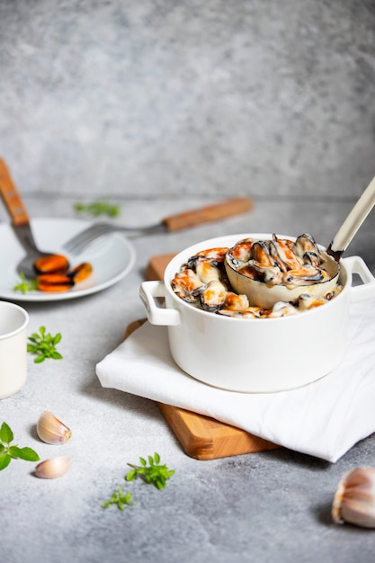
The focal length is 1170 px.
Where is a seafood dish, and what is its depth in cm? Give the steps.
Location: (257, 268)
Edge pixels: (171, 284), (331, 268)
Span in the image = sqrt((331 - 171)**2 + (284 - 268)**2) = 161 px
Real span ~ 11.5 cm
Depth = focal length * real span / span in the image = 1170 * 11.5 / 161 = 83.6 cm
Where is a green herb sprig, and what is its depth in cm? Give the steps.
Location: (150, 471)
Edge pixels: (128, 464), (173, 474)
Span in the image = sqrt((173 - 128)**2 + (474 - 464)**2) = 46 px
Real span ~ 3.1 cm
Depth = focal length * real span / span in the image = 1170 * 3.1 / 46 = 78.8 cm
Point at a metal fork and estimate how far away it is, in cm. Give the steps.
Location: (162, 226)
Edge pixels: (63, 245), (252, 204)
Span in the image = sqrt((252 - 63)**2 + (245 - 204)**2) = 193 px
Real span ~ 19.9 cm
Depth = focal length * real span / span in the image = 1170 * 19.9 / 193 = 120.6 cm
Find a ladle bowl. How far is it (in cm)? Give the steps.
Location: (281, 290)
Edge pixels: (230, 284), (337, 280)
Span in the image = sqrt((337 - 230)**2 + (284 - 280)**2) = 107 px
Real span ~ 7.5 cm
Depth = focal length * real span / span in the image = 1170 * 7.5 / 107 = 82.0 cm
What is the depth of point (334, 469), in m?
0.802
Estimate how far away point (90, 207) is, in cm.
126.7
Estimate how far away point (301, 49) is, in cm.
121.2
